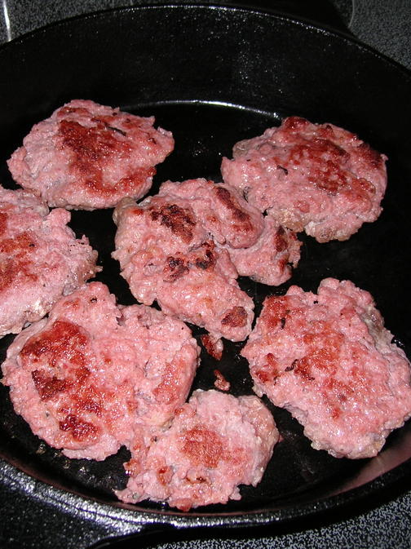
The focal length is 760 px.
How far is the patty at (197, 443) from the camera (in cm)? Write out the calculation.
Opposite edges: (131, 450), (273, 450)
Real size ≈ 6.3 cm
Size in pixels = 273 - 131 = 142 px
Distance = focal length * real size / size in pixels = 760 * 6.3 / 142 = 33.7 cm
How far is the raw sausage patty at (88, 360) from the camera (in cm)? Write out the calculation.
Opposite edges: (34, 434), (174, 318)
Real size ≈ 8.6 cm
Size in pixels = sqrt((174 - 34)^2 + (434 - 318)^2) = 182 px
Distance = focal length * real size / size in pixels = 760 * 8.6 / 182 = 35.9 cm
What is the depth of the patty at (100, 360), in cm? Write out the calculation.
Opposite edges: (34, 434), (174, 318)
Real size ≈ 8.6 cm
Size in pixels = sqrt((174 - 34)^2 + (434 - 318)^2) = 182 px
Distance = focal length * real size / size in pixels = 760 * 8.6 / 182 = 35.9 cm
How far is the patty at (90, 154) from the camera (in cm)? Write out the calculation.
Opposite edges: (11, 155), (170, 154)
Real size ≈ 9.1 cm
Size in pixels = sqrt((170 - 11)^2 + (155 - 154)^2) = 159 px
Distance = focal length * real size / size in pixels = 760 * 9.1 / 159 = 43.5 cm
